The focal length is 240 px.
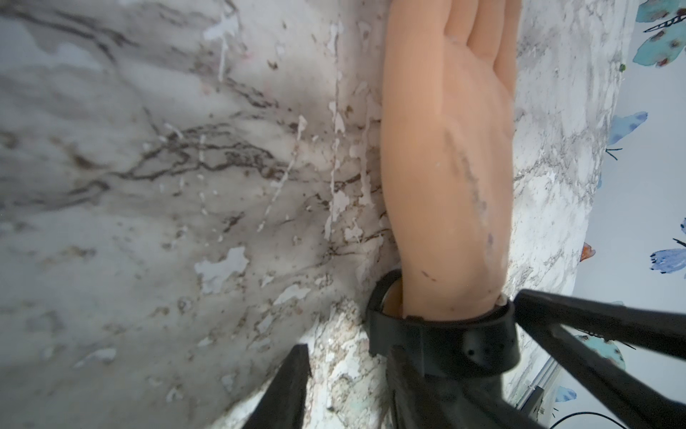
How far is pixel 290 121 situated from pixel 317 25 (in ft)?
0.10

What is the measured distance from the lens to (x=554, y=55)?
0.22m

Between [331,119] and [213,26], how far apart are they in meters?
0.04

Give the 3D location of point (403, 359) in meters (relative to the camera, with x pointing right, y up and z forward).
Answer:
(0.020, -0.045, 0.083)

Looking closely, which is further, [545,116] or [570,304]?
[545,116]

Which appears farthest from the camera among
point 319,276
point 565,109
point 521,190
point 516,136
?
point 565,109

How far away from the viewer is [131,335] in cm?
6.6

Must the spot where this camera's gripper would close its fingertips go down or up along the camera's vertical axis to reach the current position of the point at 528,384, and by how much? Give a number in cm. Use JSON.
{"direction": "down", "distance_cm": 20.7}

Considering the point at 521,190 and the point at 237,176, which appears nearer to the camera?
the point at 237,176

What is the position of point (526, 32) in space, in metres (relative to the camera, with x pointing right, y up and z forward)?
(0.132, 0.128, 0.176)

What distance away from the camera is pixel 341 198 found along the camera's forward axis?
0.10m

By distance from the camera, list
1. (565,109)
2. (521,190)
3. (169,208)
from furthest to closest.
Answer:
(565,109)
(521,190)
(169,208)

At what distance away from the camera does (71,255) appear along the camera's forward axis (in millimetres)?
56

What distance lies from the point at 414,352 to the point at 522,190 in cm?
19.9

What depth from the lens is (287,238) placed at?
0.291 feet

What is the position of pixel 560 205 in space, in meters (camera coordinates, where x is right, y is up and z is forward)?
(0.284, 0.018, 0.318)

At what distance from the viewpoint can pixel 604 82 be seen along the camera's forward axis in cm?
35.1

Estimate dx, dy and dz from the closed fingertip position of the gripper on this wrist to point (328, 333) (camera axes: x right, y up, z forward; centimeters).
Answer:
(-0.8, 0.2, 1.4)

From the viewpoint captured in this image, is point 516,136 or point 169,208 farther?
point 516,136

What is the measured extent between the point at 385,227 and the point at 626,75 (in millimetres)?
626

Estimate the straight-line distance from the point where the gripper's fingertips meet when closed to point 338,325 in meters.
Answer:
0.02

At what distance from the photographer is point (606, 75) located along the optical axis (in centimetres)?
35.2

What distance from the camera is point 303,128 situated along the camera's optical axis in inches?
3.36

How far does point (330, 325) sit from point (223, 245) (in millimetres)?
59

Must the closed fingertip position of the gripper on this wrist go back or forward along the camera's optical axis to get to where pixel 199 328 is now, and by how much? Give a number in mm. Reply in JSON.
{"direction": "back", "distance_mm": 19}

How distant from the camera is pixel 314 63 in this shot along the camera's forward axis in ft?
0.28

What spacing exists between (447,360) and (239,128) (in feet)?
0.37
